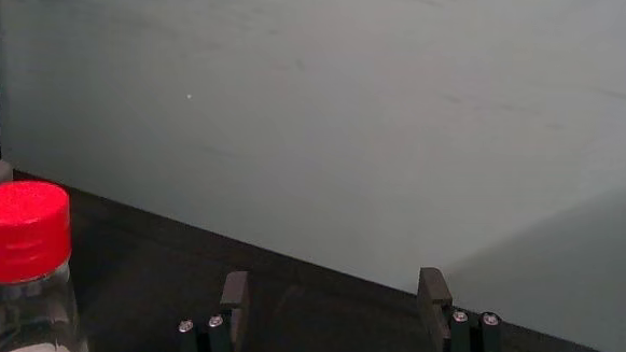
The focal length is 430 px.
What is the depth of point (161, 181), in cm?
80.9
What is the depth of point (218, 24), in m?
0.692
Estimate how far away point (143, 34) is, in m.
0.730
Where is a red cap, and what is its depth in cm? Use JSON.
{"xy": [16, 221], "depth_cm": 12.6}
